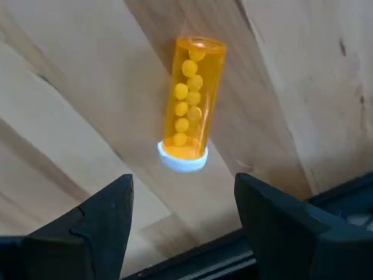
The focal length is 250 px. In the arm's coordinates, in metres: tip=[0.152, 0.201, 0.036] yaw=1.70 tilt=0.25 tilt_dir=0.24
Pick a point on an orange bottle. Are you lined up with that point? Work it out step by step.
Orange bottle: at (188, 104)
Where the gripper would land: (182, 138)
Gap right in the image ≈ 0.003 m
Gap up in the image ≈ 0.018 m
Image right, in the arm's axes = (cos(yaw), sin(yaw)) = (cos(1.70), sin(1.70)) = (-0.129, 0.992)
Image up, in the arm's axes = (-sin(yaw), cos(yaw)) = (-0.992, -0.129)
Move = gap right × image right + gap up × image up = 0.003 × (-0.129, 0.992) + 0.018 × (-0.992, -0.129) = (-0.018, 0.001) m
Target = tip + move = (0.152, 0.201) + (-0.018, 0.001) = (0.134, 0.202) m
Length of the move = √((-0.018)² + 0.001²) = 0.018 m
Lined up (within 0.02 m)? 0.018 < 0.02, so yes
